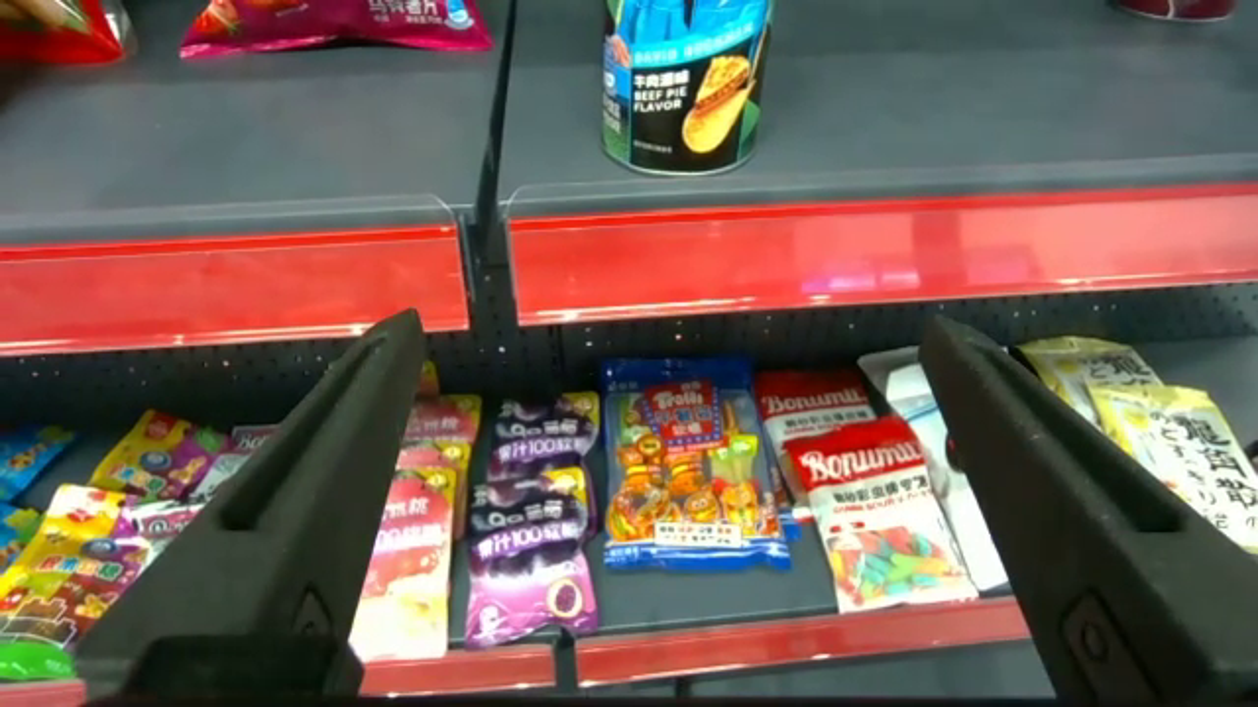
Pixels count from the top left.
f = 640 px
will need to grip the blue pack @ [692, 509], how wide is it
Tell me briefly. I'd estimate 15.3 cm.
Work out how far the chip can @ [683, 46] is from the camera's viewpoint. Tell me briefly. The depth is 22.0 cm.
need distance the red bag @ [54, 30] to the chip can @ [683, 46]
Tell me briefly. Approximately 36.7 cm.
Depth estimate for the blue pack @ [692, 509], please. Tell me briefly. Close to 57.9 cm.
Compute the depth of the red bag @ [54, 30] in camera coordinates. Tell me briefly. 35.0 cm, roughly.
